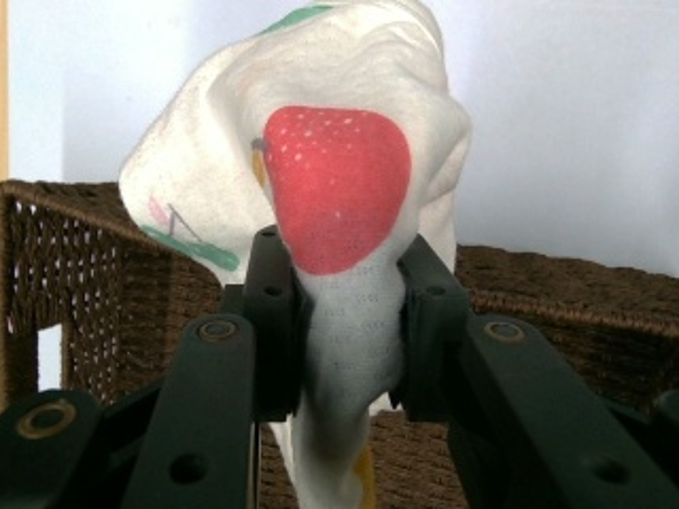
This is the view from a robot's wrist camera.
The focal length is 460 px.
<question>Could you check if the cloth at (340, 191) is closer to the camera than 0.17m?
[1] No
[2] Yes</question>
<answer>[2]</answer>
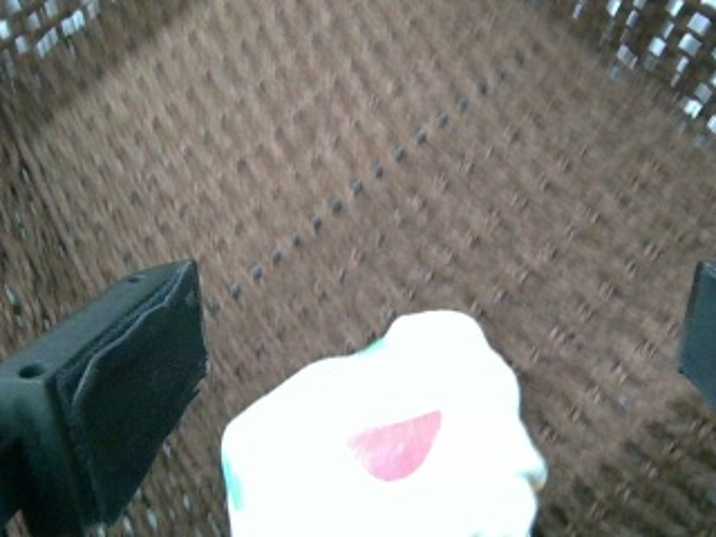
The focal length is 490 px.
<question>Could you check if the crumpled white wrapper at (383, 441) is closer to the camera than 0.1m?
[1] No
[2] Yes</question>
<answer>[1]</answer>
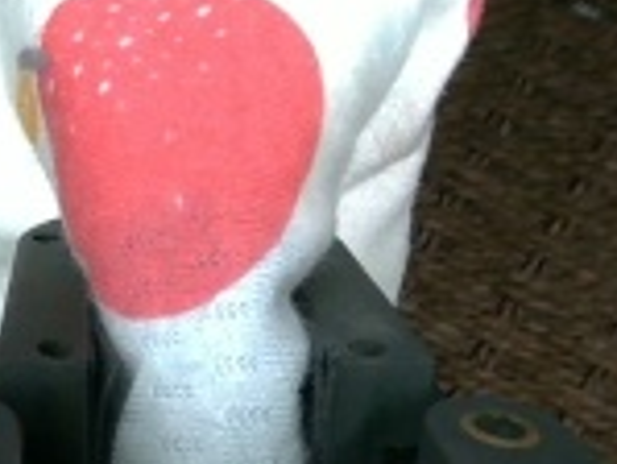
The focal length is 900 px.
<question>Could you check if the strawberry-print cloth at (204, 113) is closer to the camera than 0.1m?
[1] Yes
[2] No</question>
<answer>[1]</answer>
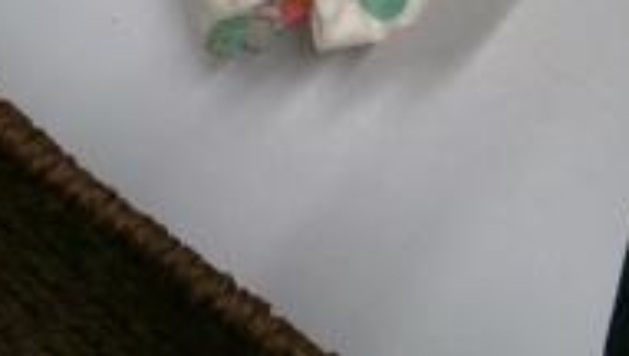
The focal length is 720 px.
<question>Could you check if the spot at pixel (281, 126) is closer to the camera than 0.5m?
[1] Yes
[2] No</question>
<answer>[1]</answer>
